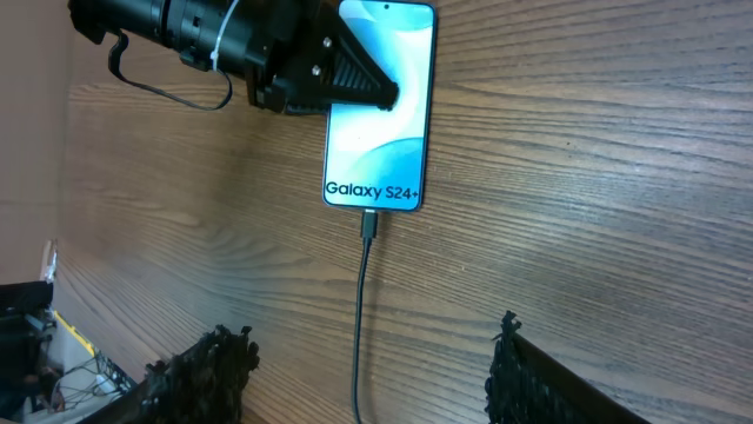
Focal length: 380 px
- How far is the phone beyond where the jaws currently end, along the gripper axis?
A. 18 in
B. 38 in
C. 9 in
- C. 9 in
